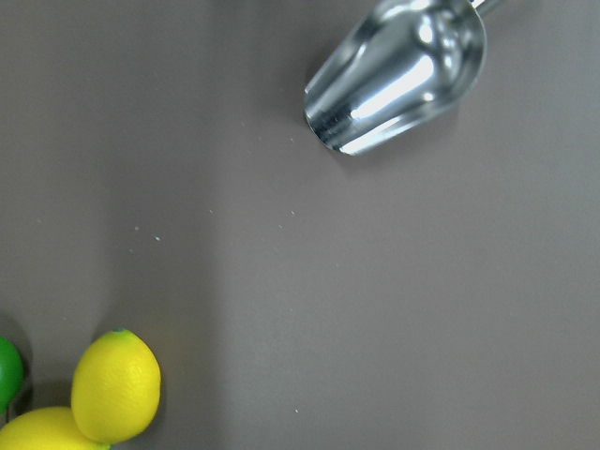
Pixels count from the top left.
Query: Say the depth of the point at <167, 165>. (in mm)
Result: Roughly 368 millimeters.
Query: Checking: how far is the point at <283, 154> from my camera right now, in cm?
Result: Roughly 37.0 centimeters.
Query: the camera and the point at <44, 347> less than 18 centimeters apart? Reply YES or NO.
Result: NO.
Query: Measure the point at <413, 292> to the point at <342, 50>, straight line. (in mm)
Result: Roughly 214 millimeters.
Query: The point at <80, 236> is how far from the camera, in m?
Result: Roughly 0.371 meters.
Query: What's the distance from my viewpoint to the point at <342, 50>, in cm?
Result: Roughly 33.9 centimeters.
